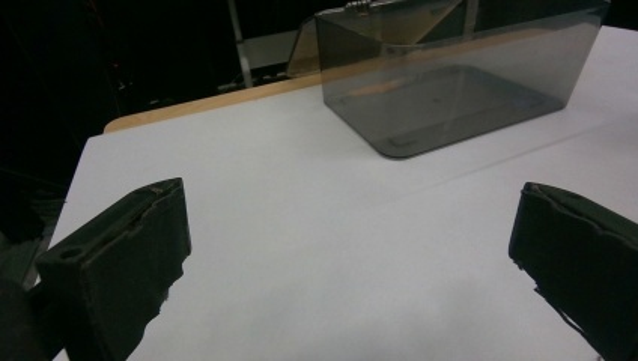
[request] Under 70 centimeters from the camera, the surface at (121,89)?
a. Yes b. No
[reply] b
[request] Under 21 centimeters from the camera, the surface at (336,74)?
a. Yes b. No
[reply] b
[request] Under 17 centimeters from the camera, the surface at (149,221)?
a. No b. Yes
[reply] b
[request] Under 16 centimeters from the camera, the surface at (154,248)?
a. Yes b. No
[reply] a
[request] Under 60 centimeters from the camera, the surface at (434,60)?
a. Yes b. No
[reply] a
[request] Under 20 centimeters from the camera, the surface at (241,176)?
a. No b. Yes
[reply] a
